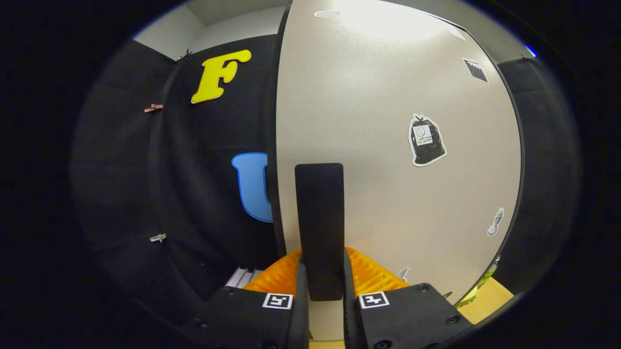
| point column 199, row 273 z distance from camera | 49.9 centimeters. |
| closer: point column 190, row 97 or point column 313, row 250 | Point column 313, row 250. |
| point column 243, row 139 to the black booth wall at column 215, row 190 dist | 24.1 centimeters. |
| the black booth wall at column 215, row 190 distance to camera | 58.7 centimeters. |
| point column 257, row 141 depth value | 63.7 centimeters. |
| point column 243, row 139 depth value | 63.3 centimeters. |
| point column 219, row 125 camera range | 63.1 centimeters. |
